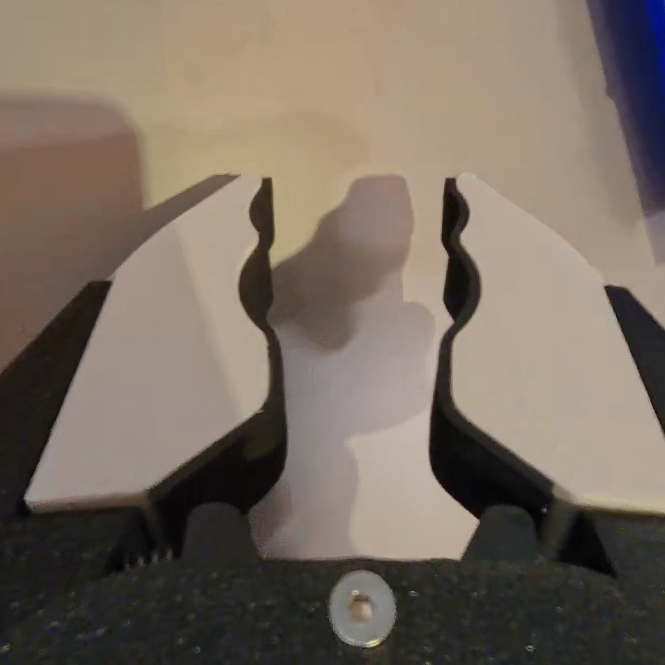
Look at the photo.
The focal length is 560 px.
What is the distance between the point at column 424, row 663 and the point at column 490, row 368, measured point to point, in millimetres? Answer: Taking depth into account, the point at column 424, row 663 and the point at column 490, row 368 are 38mm apart.
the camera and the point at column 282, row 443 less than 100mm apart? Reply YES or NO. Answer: YES
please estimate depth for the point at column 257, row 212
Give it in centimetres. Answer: Looking through the camera, the point at column 257, row 212 is about 11.1cm away.
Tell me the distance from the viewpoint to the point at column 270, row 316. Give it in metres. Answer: Seen from the camera, the point at column 270, row 316 lies at a depth of 0.163m.
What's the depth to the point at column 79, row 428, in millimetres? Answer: The point at column 79, row 428 has a depth from the camera of 74mm.
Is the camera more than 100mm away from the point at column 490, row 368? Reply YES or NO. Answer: NO
